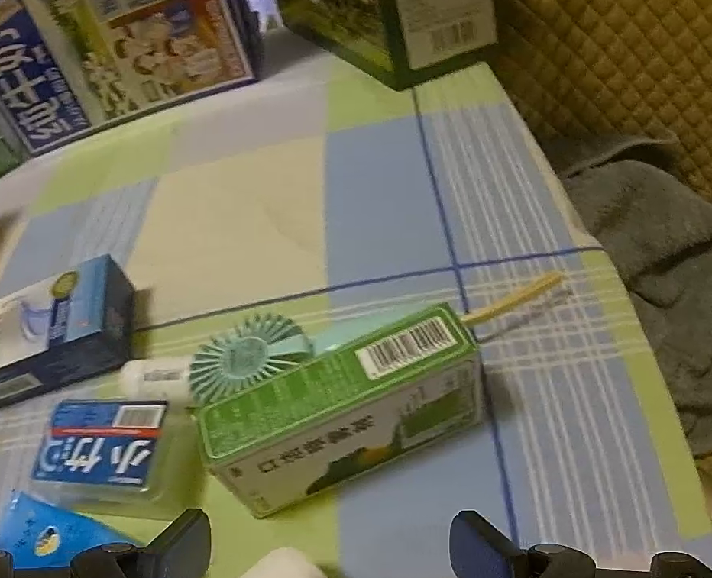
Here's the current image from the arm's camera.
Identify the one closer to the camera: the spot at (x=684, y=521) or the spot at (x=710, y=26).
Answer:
spot at (x=684, y=521)
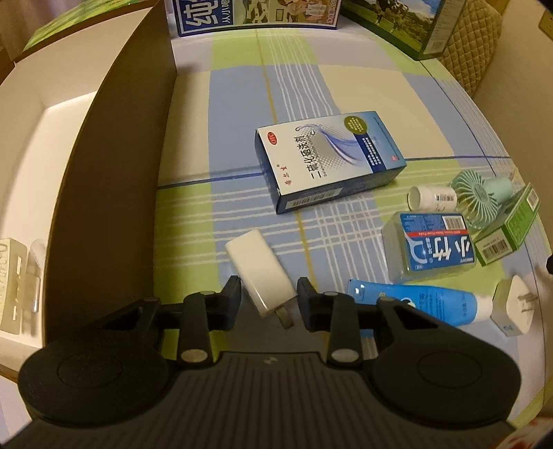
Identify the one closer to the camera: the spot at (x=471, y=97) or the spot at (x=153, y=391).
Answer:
spot at (x=153, y=391)
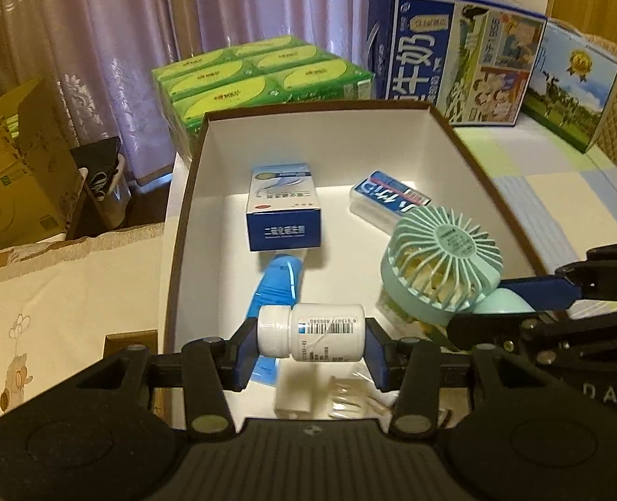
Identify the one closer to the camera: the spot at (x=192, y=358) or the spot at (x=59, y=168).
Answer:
spot at (x=192, y=358)
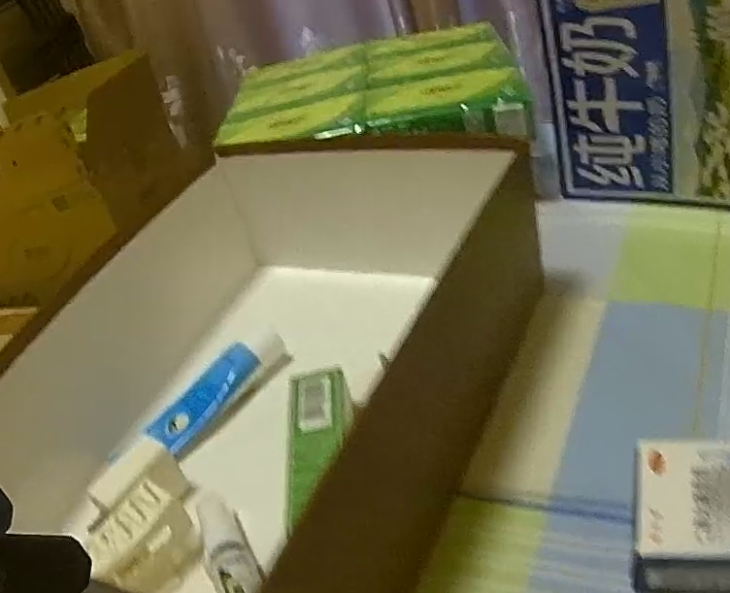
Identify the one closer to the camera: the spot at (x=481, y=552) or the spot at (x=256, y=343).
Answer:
spot at (x=481, y=552)
